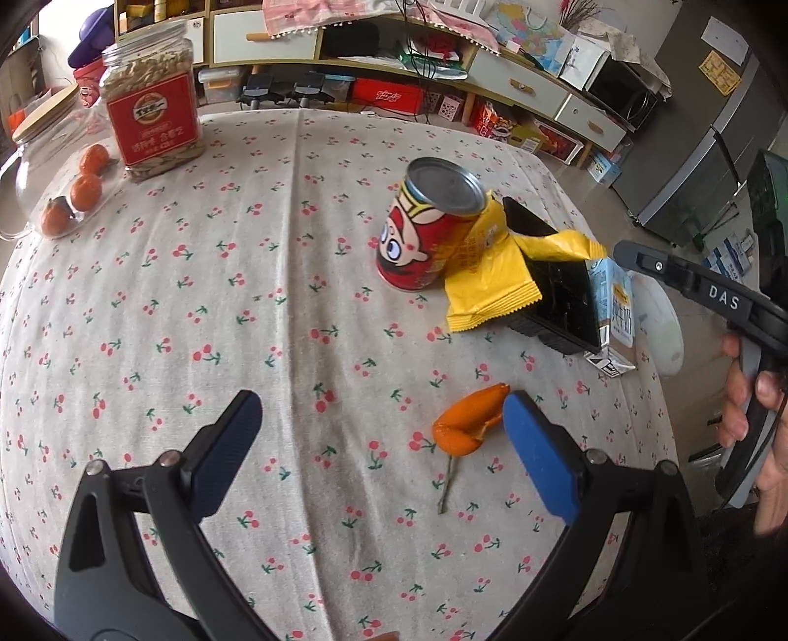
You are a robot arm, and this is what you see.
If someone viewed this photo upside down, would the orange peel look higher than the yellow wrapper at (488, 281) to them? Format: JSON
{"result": "yes"}
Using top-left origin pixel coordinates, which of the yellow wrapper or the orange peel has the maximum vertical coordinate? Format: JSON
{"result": "the orange peel"}
